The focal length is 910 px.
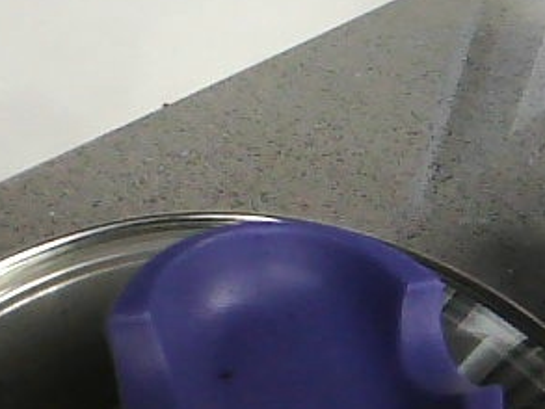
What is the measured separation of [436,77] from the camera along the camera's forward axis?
593mm

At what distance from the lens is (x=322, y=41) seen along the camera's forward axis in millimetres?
607

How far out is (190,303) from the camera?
149 mm

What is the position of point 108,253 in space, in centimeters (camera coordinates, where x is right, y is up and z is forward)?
(-3.9, -1.2, 22.1)

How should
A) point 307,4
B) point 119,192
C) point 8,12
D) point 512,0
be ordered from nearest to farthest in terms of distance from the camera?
point 8,12
point 119,192
point 307,4
point 512,0

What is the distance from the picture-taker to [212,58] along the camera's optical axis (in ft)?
1.809

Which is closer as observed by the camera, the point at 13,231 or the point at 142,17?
the point at 13,231

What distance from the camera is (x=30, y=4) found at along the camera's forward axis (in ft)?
1.366

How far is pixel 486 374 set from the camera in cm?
21.5

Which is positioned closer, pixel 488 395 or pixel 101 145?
pixel 488 395

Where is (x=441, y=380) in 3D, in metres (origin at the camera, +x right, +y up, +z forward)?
(0.027, -0.028, 0.144)

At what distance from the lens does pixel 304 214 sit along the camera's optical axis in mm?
469

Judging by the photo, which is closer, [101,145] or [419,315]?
[419,315]

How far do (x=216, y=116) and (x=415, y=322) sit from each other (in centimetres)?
38.3

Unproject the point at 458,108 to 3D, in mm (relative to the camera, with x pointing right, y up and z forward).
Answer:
(116, 60, 568)

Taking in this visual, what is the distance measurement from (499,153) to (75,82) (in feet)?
0.806

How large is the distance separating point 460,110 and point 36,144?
0.257 m

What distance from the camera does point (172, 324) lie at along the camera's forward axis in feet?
0.474

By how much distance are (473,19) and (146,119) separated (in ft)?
0.923

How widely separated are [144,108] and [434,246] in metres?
0.184

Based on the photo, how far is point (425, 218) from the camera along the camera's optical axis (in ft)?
1.573

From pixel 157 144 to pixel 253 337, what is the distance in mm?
354

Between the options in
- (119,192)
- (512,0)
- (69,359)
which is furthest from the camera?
(512,0)
